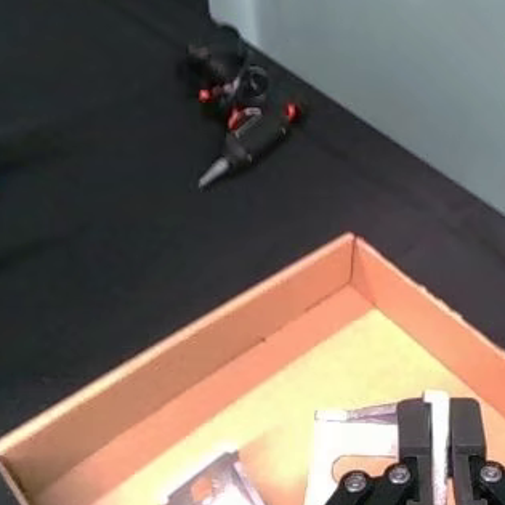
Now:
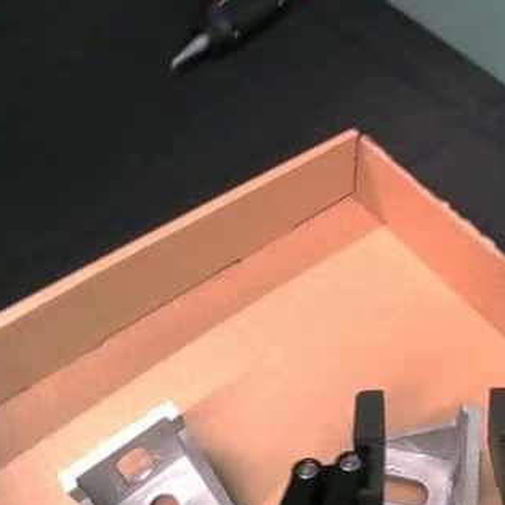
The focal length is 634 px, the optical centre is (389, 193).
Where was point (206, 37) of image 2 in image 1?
[225, 161]
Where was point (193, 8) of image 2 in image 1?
[213, 137]
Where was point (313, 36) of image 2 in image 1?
[310, 155]
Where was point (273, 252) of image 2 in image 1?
[290, 331]
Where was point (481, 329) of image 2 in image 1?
[455, 385]
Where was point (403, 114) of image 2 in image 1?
[386, 217]
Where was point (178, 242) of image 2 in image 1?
[222, 325]
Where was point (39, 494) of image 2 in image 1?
out of view
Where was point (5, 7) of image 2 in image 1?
[60, 140]
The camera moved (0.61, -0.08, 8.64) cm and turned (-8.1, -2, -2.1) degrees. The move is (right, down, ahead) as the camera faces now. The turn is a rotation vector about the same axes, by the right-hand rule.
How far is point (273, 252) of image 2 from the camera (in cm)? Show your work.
In image 1: (290, 331)
Lens distortion: small
Corrected for the turn = (290, 331) rotated by (8.1, 2, 2.1) degrees = (311, 236)
Parallax in x = 311 − 273 = 38 px
Pixels from centre = 311 − 389 = -78 px
Depth = (focal length × move right − pixels from centre × move ahead) ÷ parallax = (634 × 0.61 − (-78) × 8.64) ÷ 38 = (386.74 − (-673.92)) ÷ 38 = 1060.66 ÷ 38 = 27.9 cm
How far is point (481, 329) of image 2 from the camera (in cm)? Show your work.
In image 1: (455, 385)
Lens distortion: small
Corrected for the turn = (455, 385) rotated by (8.1, 2, 2.1) degrees = (470, 294)
Parallax in y = 294 − 329 = -35 px
Pixels from centre = 294 − 193 = 101 px
Depth = (focal length × move down − pixels from centre × move ahead) ÷ parallax = (634 × (-0.08) − 101 × 8.64) ÷ (-35) = (-50.72 − 872.64) ÷ (-35) = -923.36 ÷ (-35) = 26.4 cm
